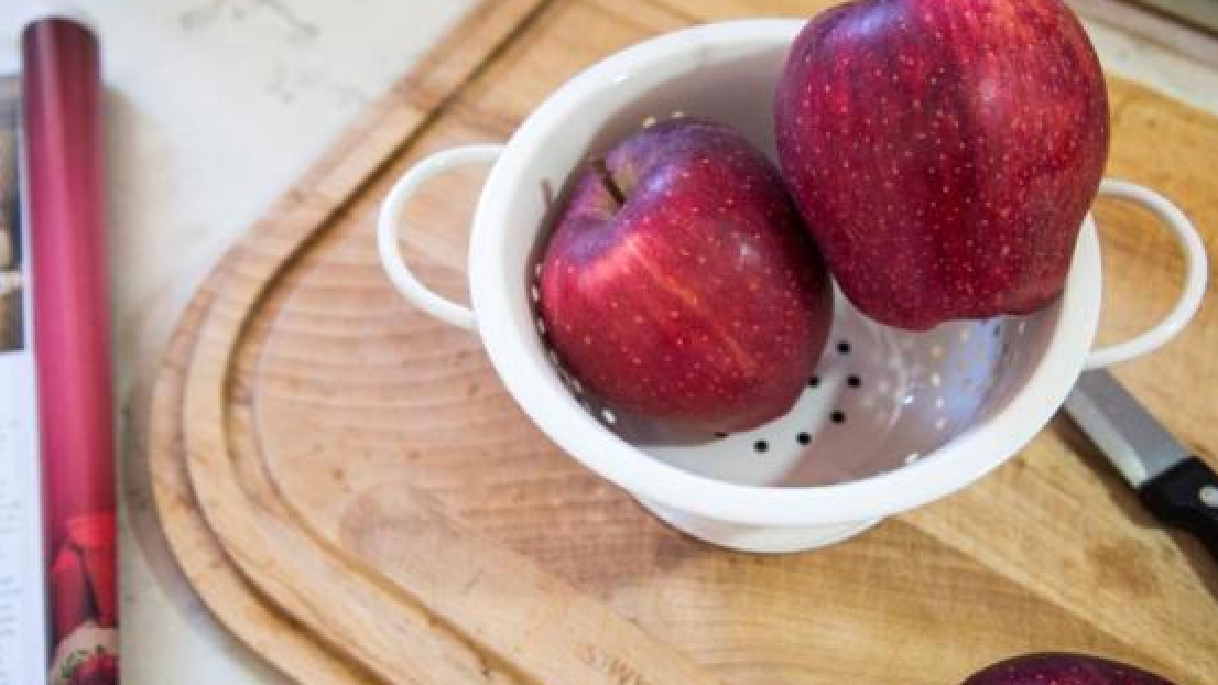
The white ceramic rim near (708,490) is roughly 139mm across.
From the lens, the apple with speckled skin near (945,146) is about 421mm away.
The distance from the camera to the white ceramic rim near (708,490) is 427mm.
